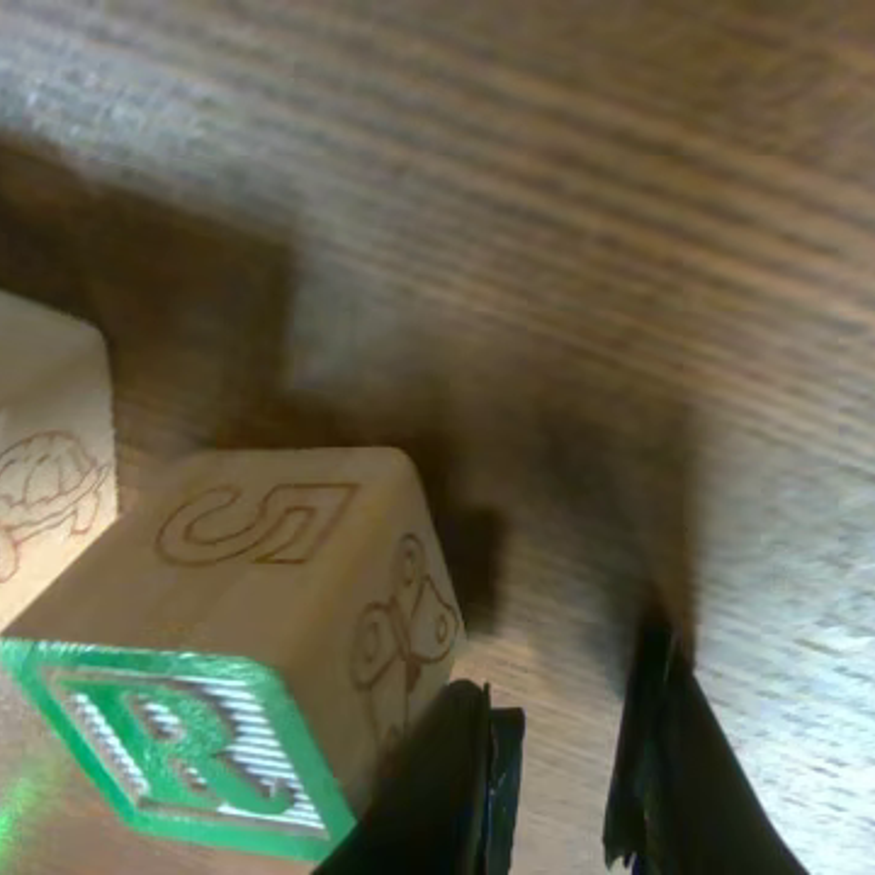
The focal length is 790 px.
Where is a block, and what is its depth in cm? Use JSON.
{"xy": [227, 657], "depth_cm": 6.4}
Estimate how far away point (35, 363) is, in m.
0.078
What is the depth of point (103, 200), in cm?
7.7
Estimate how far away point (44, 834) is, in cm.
16.9
